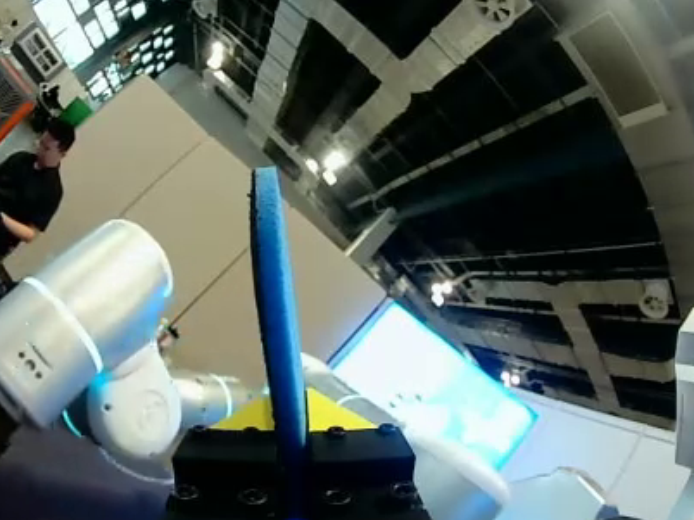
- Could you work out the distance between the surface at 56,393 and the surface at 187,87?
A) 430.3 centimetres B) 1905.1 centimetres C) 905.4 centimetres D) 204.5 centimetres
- C
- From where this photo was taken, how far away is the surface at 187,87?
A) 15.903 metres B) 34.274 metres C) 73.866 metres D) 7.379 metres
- D
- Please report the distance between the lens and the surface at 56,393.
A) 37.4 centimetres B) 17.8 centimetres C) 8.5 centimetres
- B
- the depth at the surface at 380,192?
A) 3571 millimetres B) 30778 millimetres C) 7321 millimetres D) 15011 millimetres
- C
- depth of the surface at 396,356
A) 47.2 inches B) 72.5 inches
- B
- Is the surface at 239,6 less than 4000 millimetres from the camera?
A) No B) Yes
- A
